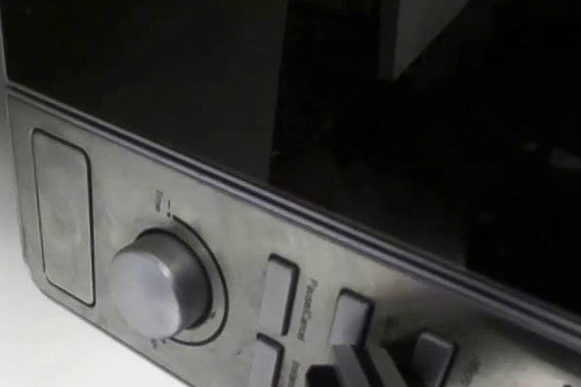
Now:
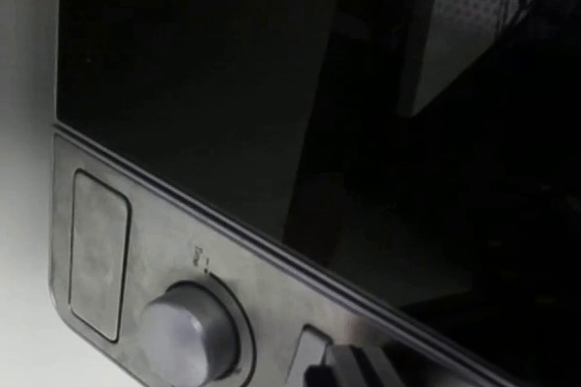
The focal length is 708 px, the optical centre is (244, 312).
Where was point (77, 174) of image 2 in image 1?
[35, 134]
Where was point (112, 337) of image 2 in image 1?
[89, 300]
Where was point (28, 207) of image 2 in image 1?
out of view
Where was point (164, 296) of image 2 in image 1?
[130, 245]
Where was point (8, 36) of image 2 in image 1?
out of view
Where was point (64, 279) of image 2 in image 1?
[36, 246]
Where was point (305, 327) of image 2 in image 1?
[271, 257]
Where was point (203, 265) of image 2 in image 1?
[166, 209]
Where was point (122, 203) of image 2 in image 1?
[80, 157]
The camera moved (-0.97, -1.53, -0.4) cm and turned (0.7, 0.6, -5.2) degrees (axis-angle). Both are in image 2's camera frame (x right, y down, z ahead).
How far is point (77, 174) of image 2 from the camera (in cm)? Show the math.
In image 1: (35, 134)
Lens distortion: small
With the camera's turn undone = (35, 134) rotated by (-0.7, -0.6, 5.2) degrees = (44, 124)
Disparity in y = 124 - 174 = -50 px
Pixels from centre = 124 - 312 = -188 px
Depth = (focal length * move down - pixels from centre * move ahead) / disparity = (708 * (-1.53) - (-188) * (-0.4)) / (-50) = (-1083.24 - 75.2) / (-50) = -1158.44 / (-50) = 23.2 cm
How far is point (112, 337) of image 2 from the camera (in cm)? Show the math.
In image 1: (89, 300)
Lens distortion: small
With the camera's turn undone = (89, 300) rotated by (-0.7, -0.6, 5.2) degrees = (83, 294)
Disparity in y = 294 - 337 = -43 px
Pixels from centre = 294 - 312 = -18 px
Depth = (focal length * move down - pixels from centre * move ahead) / disparity = (708 * (-1.53) - (-18) * (-0.4)) / (-43) = (-1083.24 - 7.2) / (-43) = -1090.44 / (-43) = 25.4 cm
